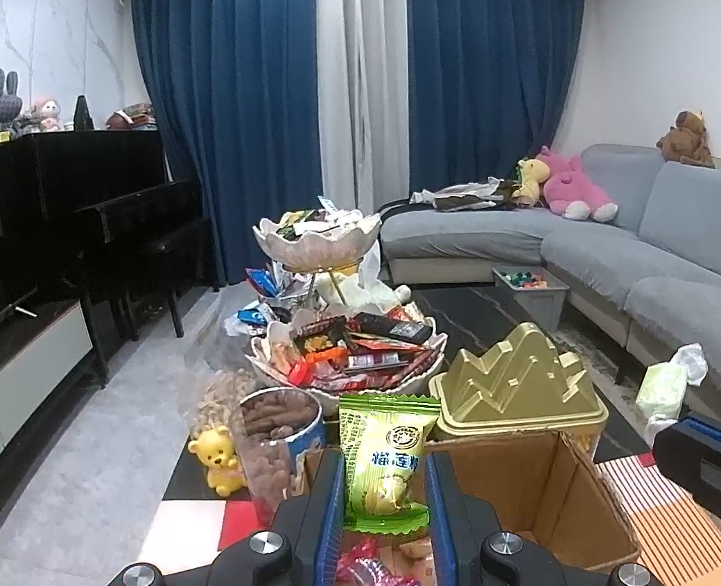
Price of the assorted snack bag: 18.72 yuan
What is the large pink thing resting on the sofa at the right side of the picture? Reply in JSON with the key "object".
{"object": "plush toy"}

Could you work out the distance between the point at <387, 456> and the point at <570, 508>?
0.30 m.

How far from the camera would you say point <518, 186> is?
2.34 m.

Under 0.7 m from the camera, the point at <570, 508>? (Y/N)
Y.

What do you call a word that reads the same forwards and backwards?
A palindrome

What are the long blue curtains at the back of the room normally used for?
They are normally used to cover a window, blocking light and giving privacy.

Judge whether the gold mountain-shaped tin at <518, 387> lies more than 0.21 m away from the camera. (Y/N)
Y.

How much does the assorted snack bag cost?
The assorted snack bag costs 18.72 yuan.

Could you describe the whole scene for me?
This is a living room with a table full of snacks in the foreground, where a gripper is holding a small wrapped packet above a cardboard box. Behind it are a grey sofa with plush toys, tall blue curtains and a black piano along the left side.

